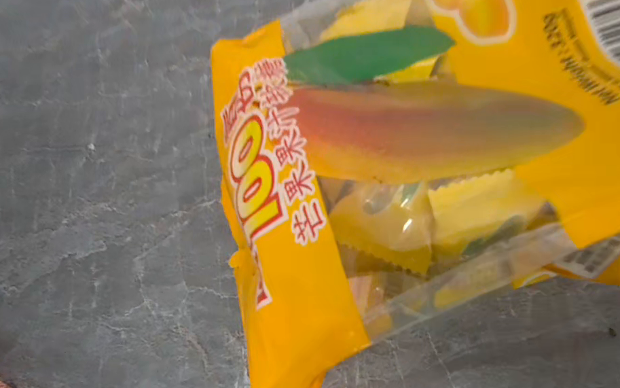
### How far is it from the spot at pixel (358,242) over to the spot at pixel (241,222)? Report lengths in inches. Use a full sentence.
Going straight from the spot at pixel (358,242) to the spot at pixel (241,222) covers 2.0 inches.

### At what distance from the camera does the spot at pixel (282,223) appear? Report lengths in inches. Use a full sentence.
Along the camera's viewing axis, the spot at pixel (282,223) is 5.2 inches out.

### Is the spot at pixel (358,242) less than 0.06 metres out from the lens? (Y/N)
N

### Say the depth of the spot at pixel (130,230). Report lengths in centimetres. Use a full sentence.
Relative to the camera, the spot at pixel (130,230) sits at a depth of 25.8 centimetres.

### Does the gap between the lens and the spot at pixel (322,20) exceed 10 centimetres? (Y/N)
Y

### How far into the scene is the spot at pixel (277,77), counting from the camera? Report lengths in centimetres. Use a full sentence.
Seen from the camera, the spot at pixel (277,77) lies at a depth of 15.9 centimetres.

